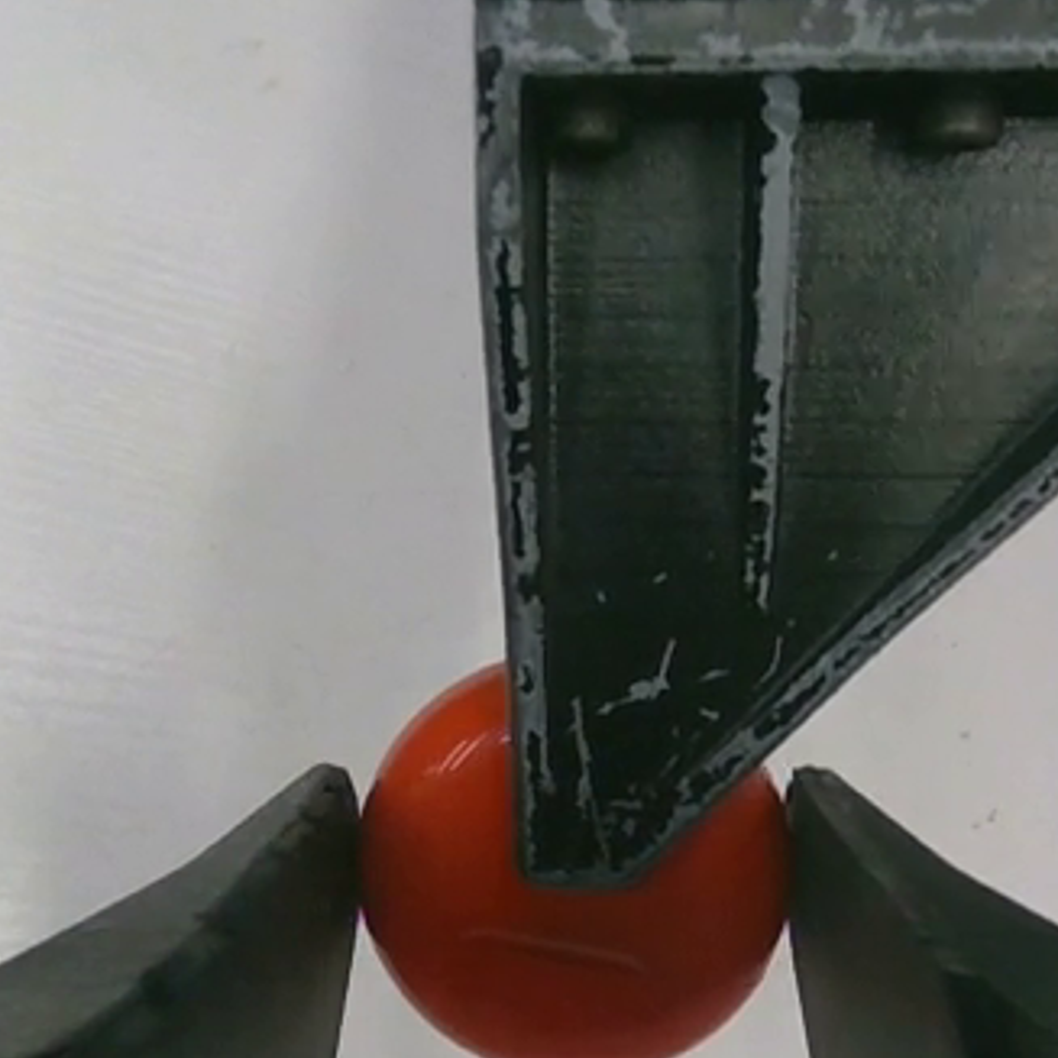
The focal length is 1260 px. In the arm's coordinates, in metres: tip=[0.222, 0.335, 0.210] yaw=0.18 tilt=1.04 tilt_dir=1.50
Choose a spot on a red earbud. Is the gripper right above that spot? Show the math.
Red earbud: at (577, 956)
Spot straight below the gripper: (575, 795)
Error right in the image: about -0.005 m
Error up in the image: about -0.017 m
Image right, in the arm's axes = (cos(yaw), sin(yaw)) = (cos(0.18), sin(0.18)) = (0.984, 0.179)
Image up, in the arm's axes = (-sin(yaw), cos(yaw)) = (-0.179, 0.984)
Move = error right * image right + error up * image up = -0.005 * (0.984, 0.179) + (-0.017) * (-0.179, 0.984) = (-0.002, -0.018) m
Goal = tip + move = (0.222, 0.335) + (-0.002, -0.018) = (0.220, 0.317) m
Length of the move = sqrt((-0.002)^2 + (-0.018)^2) = 0.018 m
Lined up (within 0.02 m)? 0.018 < 0.02, so yes
